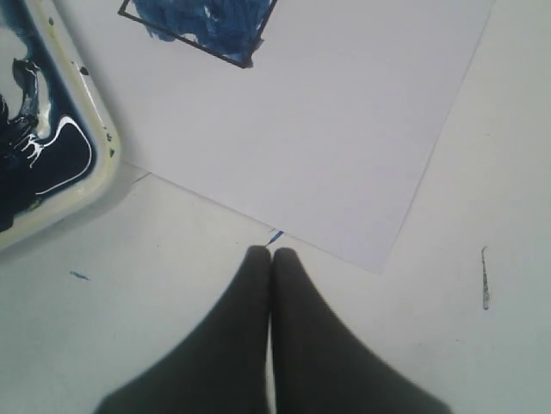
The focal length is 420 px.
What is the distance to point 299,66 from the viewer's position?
26.3 centimetres

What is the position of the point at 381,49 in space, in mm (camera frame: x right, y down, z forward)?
(66, -85, 264)

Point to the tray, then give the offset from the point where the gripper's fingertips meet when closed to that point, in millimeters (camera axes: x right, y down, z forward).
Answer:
(99,164), offset (-102, -45, 130)

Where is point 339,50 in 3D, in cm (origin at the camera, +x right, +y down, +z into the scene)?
(4.0, -8.5, 26.4)

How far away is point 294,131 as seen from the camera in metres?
0.255

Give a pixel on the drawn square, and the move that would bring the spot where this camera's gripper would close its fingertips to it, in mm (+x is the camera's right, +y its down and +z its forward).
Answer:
(207, 26), offset (-41, -133, 147)

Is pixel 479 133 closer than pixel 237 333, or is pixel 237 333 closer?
pixel 237 333

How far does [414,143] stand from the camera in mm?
253

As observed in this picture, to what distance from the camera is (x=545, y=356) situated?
9.10 inches

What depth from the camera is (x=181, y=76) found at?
0.262 meters

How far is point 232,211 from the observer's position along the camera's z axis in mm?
248

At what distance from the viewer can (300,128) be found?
0.256m

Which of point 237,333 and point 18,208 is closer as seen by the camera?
point 237,333

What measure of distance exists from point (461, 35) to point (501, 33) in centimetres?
2.5

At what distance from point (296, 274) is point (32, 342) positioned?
0.204 meters

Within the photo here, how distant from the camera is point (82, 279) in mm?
243

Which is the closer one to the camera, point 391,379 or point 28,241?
point 391,379

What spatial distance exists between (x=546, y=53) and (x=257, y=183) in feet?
0.634

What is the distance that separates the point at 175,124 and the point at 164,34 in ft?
0.193
